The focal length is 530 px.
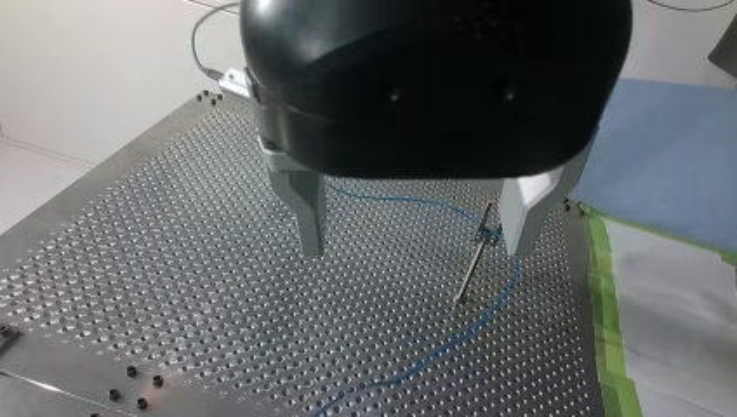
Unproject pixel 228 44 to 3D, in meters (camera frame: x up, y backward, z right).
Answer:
(0.517, -1.515, -0.417)

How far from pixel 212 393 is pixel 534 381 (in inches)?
15.23

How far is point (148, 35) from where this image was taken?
1.550 m

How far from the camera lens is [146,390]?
0.542m

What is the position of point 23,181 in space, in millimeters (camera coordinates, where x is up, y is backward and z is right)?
(144, -1755, -1164)

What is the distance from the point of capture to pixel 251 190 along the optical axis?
0.864 metres

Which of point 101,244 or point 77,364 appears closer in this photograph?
point 77,364

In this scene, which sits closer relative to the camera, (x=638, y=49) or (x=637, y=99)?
(x=637, y=99)

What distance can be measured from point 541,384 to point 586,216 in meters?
0.476

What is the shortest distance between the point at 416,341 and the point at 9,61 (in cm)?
174.4

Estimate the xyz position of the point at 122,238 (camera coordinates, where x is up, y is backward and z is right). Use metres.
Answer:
(-0.019, -0.709, -0.337)

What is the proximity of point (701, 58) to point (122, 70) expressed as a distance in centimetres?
168.7

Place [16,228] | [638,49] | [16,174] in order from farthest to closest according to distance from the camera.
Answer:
[16,174] > [638,49] > [16,228]

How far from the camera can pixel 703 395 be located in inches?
28.38

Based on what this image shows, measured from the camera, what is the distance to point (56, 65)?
5.496 ft

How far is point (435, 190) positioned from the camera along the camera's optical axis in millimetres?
991

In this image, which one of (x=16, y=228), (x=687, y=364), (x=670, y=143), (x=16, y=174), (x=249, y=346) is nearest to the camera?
(x=249, y=346)

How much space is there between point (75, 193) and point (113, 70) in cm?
105.1

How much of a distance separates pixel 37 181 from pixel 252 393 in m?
1.595

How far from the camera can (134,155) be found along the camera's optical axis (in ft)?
2.855

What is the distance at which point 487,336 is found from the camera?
2.335 ft

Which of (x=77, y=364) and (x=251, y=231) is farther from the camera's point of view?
(x=251, y=231)

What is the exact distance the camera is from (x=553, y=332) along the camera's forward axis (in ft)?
2.447
